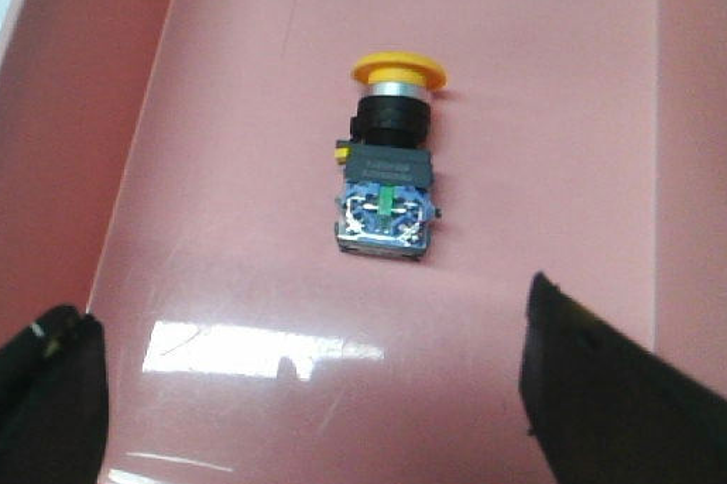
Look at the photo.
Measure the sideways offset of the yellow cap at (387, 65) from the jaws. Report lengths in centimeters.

Something like 3.2 centimeters right.

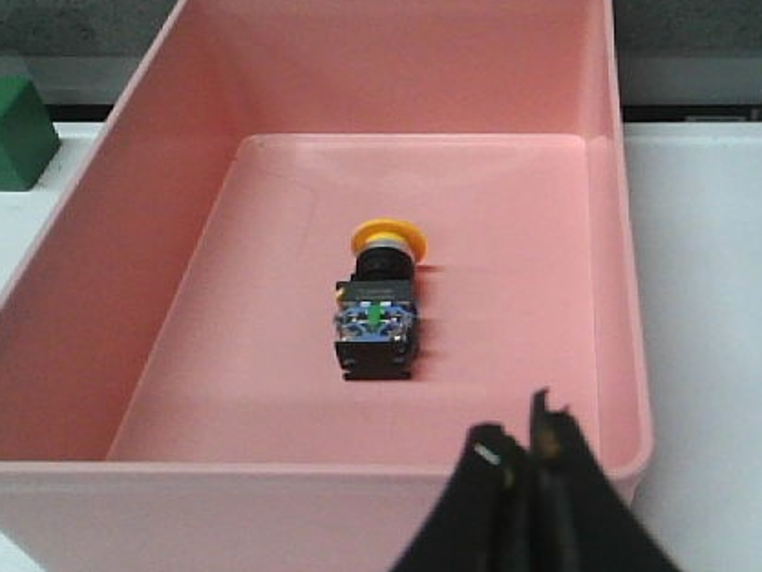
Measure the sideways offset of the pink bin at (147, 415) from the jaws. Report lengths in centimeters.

Something like 17.3 centimeters left.

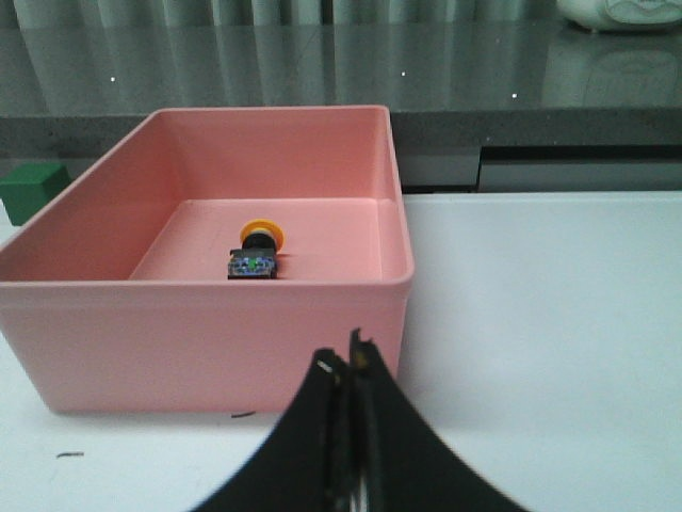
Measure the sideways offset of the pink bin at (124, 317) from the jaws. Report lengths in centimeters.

Something like 12.0 centimeters left.

